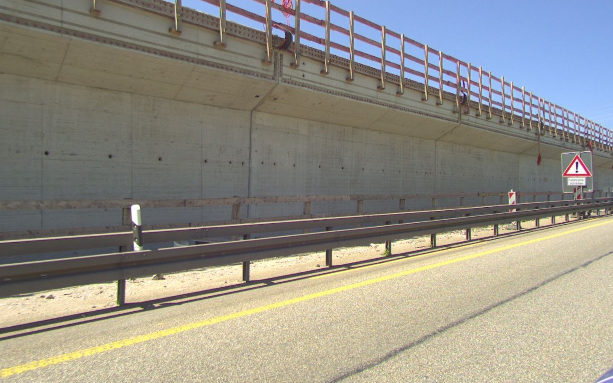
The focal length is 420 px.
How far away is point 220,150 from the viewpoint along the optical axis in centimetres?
1032

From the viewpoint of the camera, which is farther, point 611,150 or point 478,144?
point 611,150

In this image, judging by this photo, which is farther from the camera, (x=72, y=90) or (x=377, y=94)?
(x=377, y=94)

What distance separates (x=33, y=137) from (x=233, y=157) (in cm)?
460

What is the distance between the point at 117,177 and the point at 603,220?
64.9 ft

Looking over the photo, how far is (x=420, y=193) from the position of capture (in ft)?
46.3

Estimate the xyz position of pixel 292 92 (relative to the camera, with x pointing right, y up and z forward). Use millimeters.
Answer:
(-379, 2522, 11022)

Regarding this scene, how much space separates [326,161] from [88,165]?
719 cm

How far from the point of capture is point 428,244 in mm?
11023

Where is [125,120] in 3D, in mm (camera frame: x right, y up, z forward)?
(-3878, 1457, 8591)

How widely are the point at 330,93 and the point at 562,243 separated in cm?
715

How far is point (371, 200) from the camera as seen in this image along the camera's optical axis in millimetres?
14909

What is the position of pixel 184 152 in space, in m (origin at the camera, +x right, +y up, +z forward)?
(-2.90, 0.89, 9.61)

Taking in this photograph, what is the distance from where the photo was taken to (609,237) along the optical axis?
12773 mm

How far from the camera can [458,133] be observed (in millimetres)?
18704

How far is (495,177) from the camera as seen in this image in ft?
74.6

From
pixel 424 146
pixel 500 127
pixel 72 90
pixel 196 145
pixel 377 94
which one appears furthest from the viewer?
pixel 500 127

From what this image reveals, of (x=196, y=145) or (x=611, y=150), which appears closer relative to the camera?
(x=196, y=145)

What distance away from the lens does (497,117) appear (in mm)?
20275

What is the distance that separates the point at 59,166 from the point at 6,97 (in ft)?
4.80

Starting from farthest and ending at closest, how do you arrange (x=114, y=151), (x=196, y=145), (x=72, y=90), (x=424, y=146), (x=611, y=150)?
(x=611, y=150)
(x=424, y=146)
(x=196, y=145)
(x=114, y=151)
(x=72, y=90)

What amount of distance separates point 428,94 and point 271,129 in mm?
6742

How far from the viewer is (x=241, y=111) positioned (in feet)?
35.4
